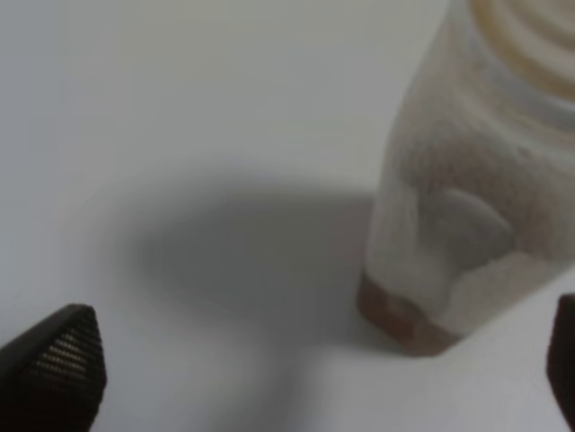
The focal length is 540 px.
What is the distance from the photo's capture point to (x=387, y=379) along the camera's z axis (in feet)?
0.511

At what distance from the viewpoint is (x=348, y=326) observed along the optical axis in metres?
0.164

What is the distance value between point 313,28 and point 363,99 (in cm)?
4.1

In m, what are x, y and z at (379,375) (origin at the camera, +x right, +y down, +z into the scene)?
(0.026, 0.046, 0.157)

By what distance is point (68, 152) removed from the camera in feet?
0.647

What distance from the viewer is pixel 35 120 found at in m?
0.205

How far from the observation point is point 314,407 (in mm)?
154

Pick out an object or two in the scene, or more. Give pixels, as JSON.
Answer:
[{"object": "bottle", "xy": [466, 180]}]

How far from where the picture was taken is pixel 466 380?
0.155 m

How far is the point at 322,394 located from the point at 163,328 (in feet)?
0.168

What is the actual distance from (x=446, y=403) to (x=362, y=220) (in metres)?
0.061

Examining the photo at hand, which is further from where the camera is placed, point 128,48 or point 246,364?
point 128,48

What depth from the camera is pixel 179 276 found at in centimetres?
17.3

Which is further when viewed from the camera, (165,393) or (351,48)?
(351,48)

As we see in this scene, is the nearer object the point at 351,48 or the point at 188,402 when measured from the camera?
the point at 188,402

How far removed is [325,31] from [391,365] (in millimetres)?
132

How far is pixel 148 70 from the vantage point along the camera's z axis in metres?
0.211

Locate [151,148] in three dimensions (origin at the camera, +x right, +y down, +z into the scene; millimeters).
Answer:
(-48, -23, 196)
